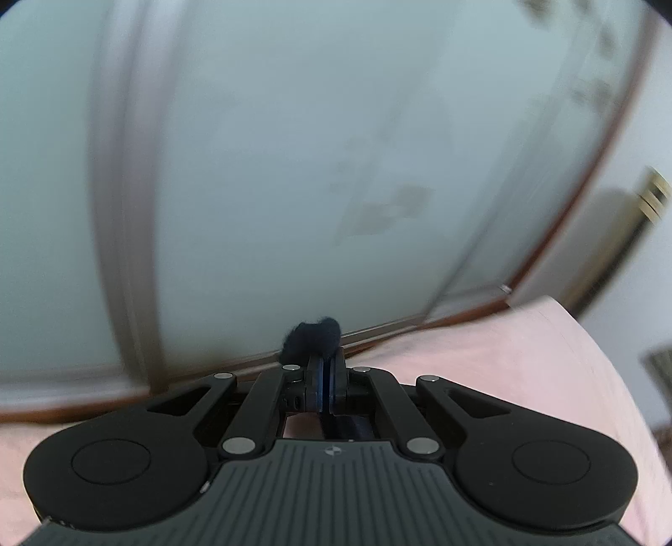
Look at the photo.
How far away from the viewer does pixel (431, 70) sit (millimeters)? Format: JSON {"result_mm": 344}
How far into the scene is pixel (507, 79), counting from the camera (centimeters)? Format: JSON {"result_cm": 41.0}
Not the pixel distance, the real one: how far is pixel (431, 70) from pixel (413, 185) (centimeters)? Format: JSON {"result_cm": 21.0}
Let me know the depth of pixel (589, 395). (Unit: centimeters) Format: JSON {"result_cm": 36.1}
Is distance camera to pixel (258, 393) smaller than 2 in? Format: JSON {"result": false}
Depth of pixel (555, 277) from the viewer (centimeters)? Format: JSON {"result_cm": 112.3}
